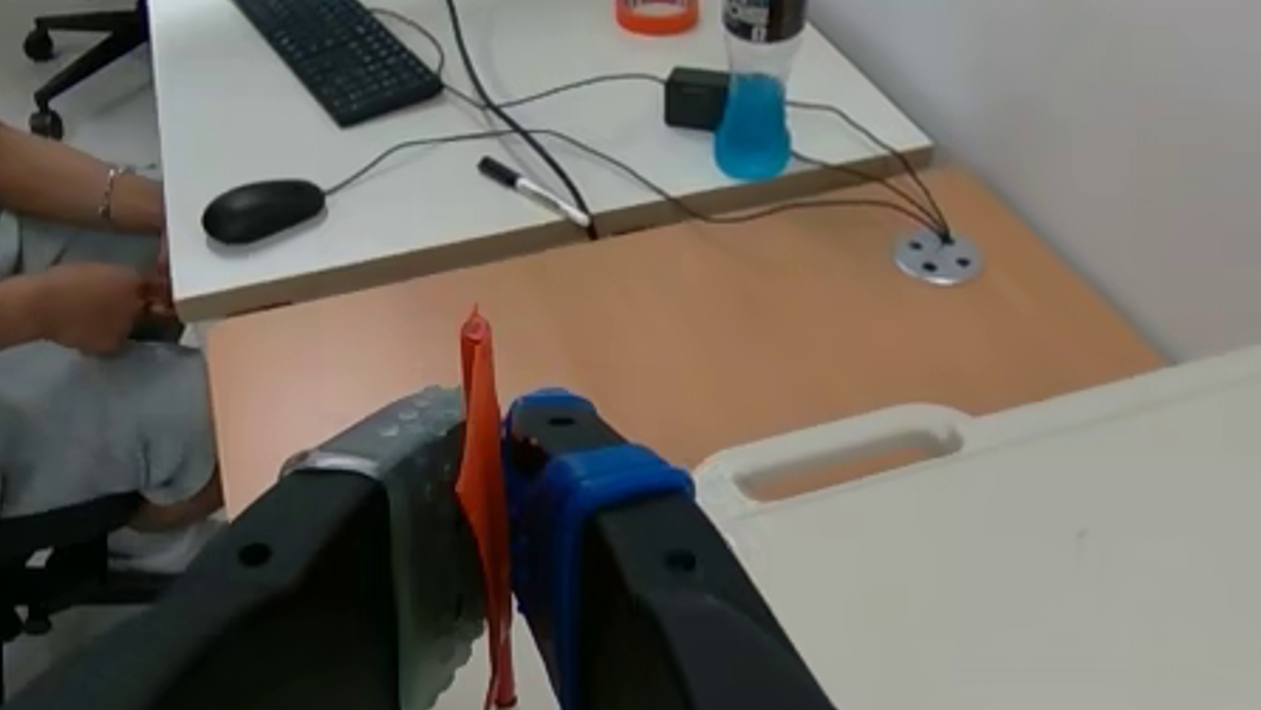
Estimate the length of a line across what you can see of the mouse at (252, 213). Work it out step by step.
True size ~ 10.2 cm
Edges: (204, 230), (320, 191)
Apparent size = sqrt((320 - 204)**2 + (230 - 191)**2) = 122 px
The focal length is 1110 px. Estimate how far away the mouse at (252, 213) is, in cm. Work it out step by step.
Depth = focal length * true size / apparent size = 1110 * 10.2 / 122 = 92.8 cm
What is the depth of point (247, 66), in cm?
114.6
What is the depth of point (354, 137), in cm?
104.3
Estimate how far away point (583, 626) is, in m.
0.103
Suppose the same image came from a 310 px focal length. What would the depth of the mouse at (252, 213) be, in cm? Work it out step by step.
Depth = focal length * true size / apparent size = 310 * 10.2 / 122 = 25.9 cm
